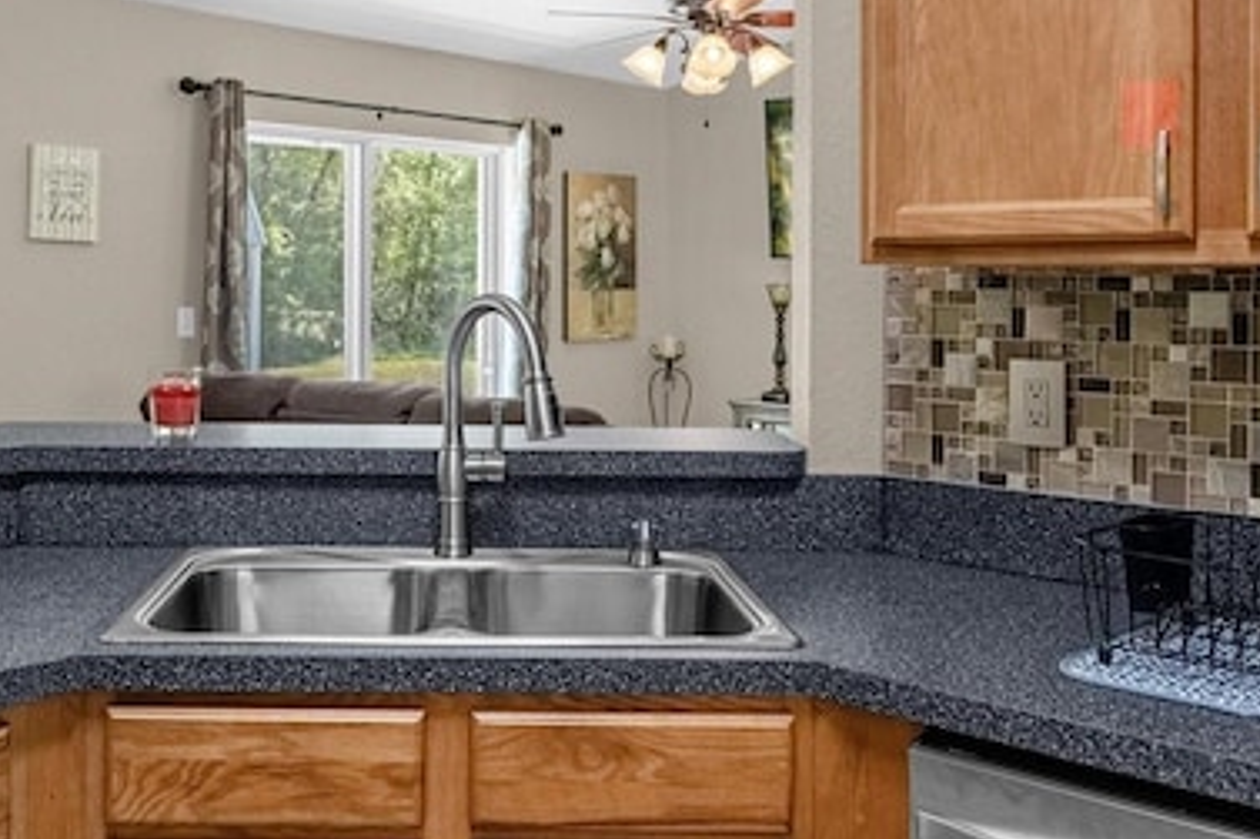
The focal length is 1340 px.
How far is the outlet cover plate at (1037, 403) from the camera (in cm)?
188.0
